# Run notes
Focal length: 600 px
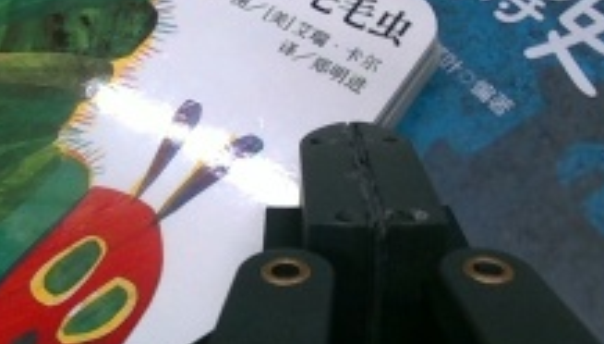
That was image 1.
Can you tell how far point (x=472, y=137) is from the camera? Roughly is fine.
Its depth is about 12 centimetres.
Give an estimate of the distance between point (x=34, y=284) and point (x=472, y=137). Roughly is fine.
Best guess: 8 centimetres.
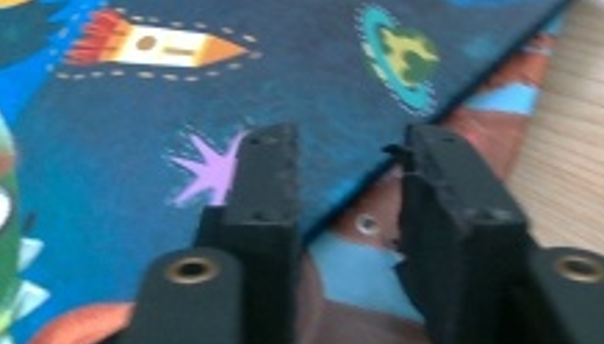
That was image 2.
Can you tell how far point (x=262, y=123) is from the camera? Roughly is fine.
Its depth is about 13 centimetres.
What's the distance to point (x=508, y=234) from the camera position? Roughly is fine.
It's 7 centimetres away.
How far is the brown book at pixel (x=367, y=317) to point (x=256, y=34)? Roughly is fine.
7 centimetres or so.
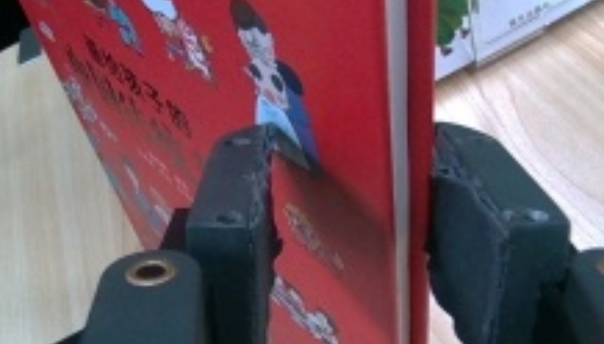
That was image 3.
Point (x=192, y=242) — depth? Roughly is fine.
About 7 centimetres.
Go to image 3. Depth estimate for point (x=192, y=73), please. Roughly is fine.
That's 14 centimetres.
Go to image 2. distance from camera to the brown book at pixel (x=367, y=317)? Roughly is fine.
It's 11 centimetres away.
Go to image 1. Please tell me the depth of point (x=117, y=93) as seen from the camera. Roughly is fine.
Somewhere near 11 centimetres.
